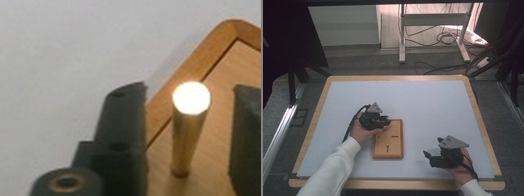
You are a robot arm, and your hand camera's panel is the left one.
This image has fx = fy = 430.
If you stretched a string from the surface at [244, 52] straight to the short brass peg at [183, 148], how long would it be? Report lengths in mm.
64
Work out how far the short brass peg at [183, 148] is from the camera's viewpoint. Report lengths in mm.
90
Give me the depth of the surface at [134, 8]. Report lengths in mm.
183
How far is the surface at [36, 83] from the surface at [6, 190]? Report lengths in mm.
43
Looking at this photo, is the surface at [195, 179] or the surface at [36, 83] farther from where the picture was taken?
surface at [36, 83]
